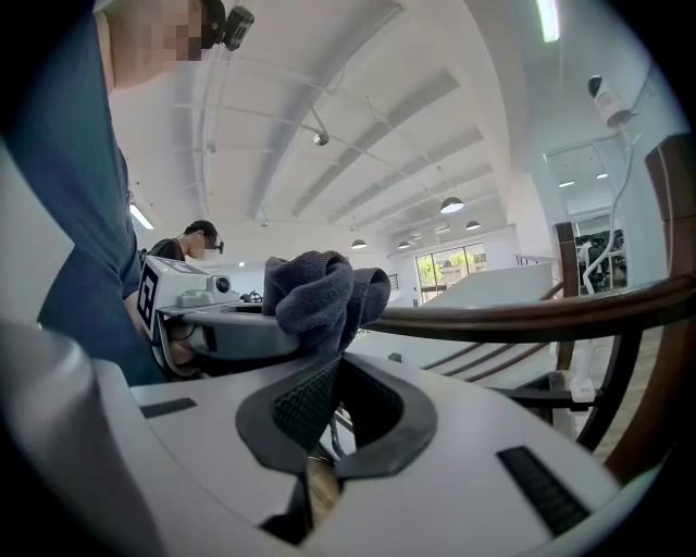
Operator: Camera distance of the spot at (458, 350)?
Robot: 1.57 m
Operator: Give me the depth of the spot at (467, 283).
Robot: 1.45 m
Operator: What depth does the camera see the spot at (236, 176) at?
Robot: 2.87 m
Operator: Is it the case that the spot at (463, 252) lies farther from the camera than the spot at (234, 247)? Yes or no?
Robot: yes
Operator: Straight-line distance, the spot at (236, 176) to the spot at (234, 247)?
Robot: 2.07 m
